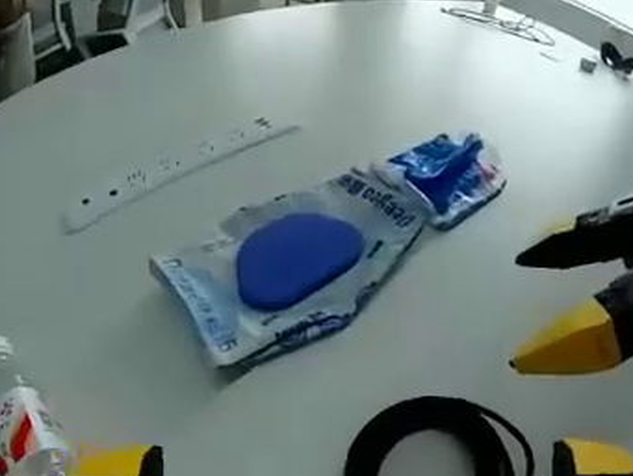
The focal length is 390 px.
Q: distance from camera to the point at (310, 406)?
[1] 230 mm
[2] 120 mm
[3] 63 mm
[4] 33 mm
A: [1] 230 mm
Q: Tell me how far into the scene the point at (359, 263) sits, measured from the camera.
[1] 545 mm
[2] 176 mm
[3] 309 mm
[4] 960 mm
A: [3] 309 mm
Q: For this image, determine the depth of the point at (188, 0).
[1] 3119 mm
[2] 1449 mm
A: [1] 3119 mm
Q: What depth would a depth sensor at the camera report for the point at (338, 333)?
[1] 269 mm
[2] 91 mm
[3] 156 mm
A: [1] 269 mm
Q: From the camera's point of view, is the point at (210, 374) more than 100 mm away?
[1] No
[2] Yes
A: [2] Yes
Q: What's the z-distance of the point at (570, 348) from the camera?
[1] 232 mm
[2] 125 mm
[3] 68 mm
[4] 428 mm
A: [2] 125 mm
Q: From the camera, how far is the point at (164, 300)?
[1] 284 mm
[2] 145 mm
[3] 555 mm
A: [1] 284 mm
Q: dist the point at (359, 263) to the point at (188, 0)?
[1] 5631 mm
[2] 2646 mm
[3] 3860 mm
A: [3] 3860 mm
